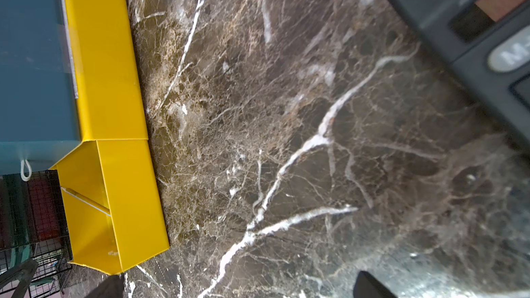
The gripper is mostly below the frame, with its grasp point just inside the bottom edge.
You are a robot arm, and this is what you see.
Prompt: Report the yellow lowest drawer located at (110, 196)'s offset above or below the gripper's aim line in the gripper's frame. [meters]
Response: 0.054m down

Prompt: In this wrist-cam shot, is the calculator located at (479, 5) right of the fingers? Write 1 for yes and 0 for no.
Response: 1

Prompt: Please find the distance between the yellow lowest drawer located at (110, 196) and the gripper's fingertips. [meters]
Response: 0.197m

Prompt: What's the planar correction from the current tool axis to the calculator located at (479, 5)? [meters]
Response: 0.093m right and 0.098m up

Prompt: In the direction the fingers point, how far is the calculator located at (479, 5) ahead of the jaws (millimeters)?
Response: 40mm

